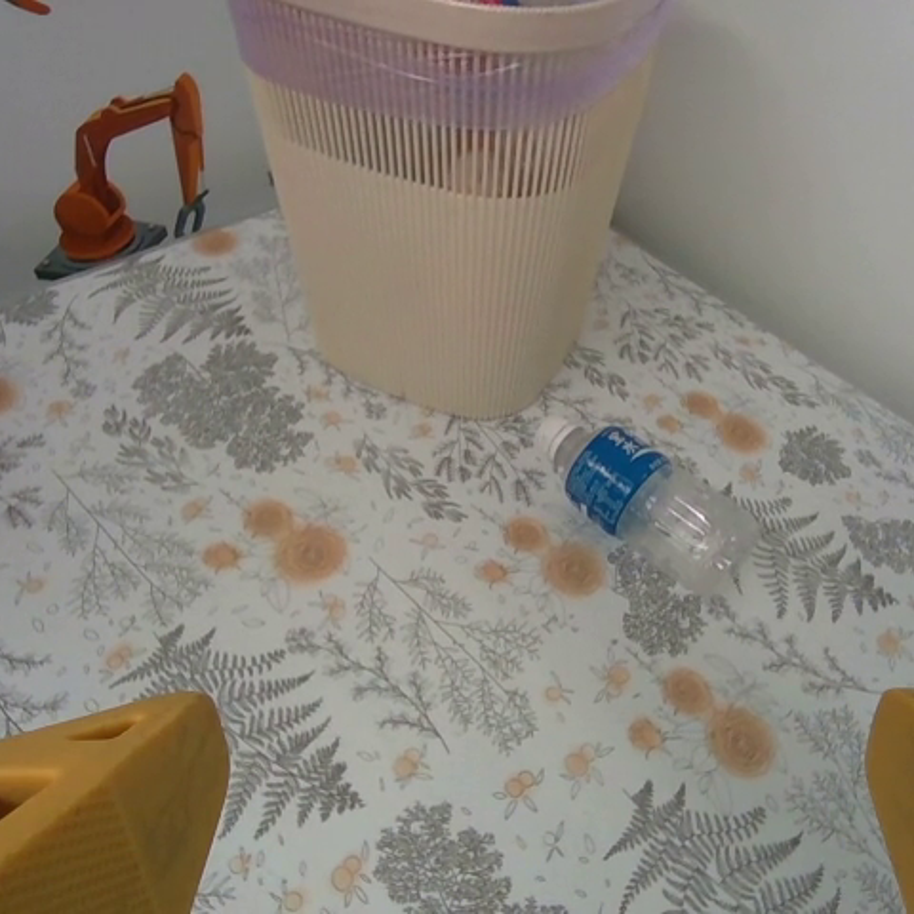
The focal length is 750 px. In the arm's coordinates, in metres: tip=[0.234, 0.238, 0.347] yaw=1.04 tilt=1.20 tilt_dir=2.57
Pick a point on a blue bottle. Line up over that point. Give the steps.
Blue bottle: pixel (652, 503)
Going straight down, the gripper lands: below the picture
Error right in the picture ≈ 0.098 m
Error up in the picture ≈ 0.263 m
Picture right, in the arm's axes = (cos(yaw), sin(yaw)) = (cos(1.04), sin(1.04)) = (0.506, 0.862)
Picture up, in the arm's axes = (-sin(yaw), cos(yaw)) = (-0.862, 0.506)
Move = error right · picture right + error up · picture up = 0.098 · (0.506, 0.862) + 0.263 · (-0.862, 0.506) = (-0.177, 0.218) m
New position = tip + move = (0.234, 0.238) + (-0.177, 0.218) = (0.057, 0.456) m
Length of the move = √((-0.177)² + 0.218²) = 0.281 m
Lined up before the move (within 0.02 m)? 0.281 ≥ 0.02, so no
